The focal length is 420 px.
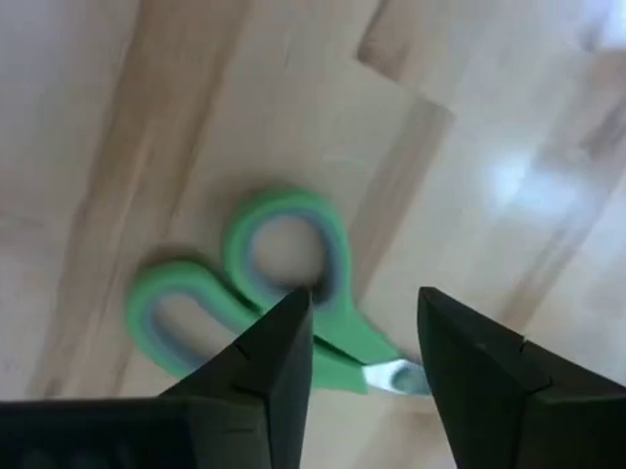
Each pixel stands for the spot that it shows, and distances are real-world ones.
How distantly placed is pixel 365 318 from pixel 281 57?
0.102m

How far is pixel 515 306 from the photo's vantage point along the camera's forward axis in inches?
7.80

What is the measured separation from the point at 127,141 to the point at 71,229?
3.0 centimetres

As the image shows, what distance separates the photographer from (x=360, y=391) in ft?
0.594

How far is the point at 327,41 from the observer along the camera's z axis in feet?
0.399

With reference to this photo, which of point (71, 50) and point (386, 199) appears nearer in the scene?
point (71, 50)

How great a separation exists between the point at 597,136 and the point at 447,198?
0.247 feet

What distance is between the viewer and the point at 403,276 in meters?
0.167

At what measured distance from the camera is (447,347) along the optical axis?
85mm

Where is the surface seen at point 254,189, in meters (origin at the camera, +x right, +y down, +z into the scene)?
(-0.018, -0.014, 0.133)

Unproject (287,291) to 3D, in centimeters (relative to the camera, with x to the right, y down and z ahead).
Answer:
(-0.9, 2.0, 14.9)

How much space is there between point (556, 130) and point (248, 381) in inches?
6.26

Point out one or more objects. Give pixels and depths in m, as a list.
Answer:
- green-handled scissors (244, 295): 0.143 m

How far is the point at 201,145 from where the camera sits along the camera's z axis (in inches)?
4.81

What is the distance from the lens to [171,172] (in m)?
0.123

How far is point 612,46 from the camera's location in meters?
0.154

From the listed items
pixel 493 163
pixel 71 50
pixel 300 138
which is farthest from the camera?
pixel 493 163
